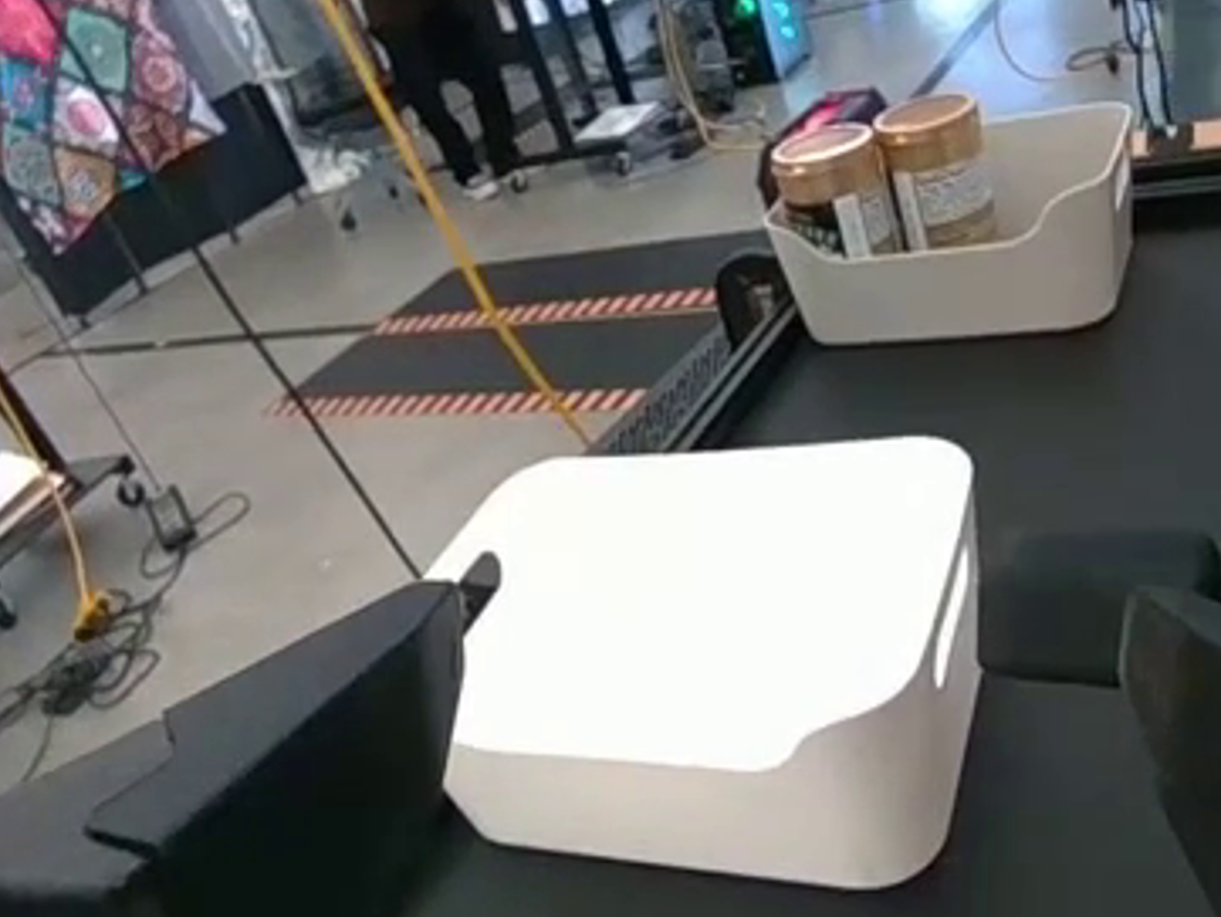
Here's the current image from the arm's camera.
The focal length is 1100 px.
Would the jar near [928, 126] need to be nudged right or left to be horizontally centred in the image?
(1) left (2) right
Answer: 1
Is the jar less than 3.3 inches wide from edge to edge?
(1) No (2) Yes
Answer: 2
